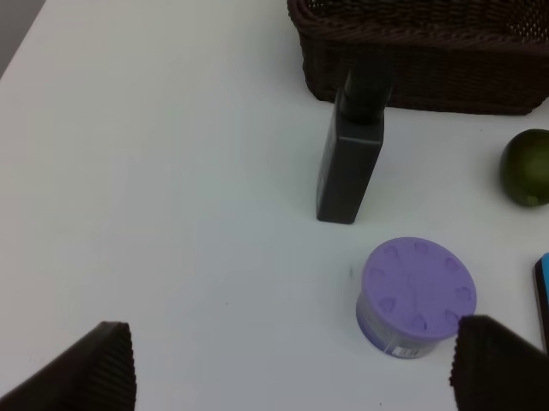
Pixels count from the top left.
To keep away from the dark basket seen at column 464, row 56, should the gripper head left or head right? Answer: left
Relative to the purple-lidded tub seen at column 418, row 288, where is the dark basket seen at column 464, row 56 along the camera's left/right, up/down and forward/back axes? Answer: 6.7 cm right, 18.6 cm up, 10.5 cm forward
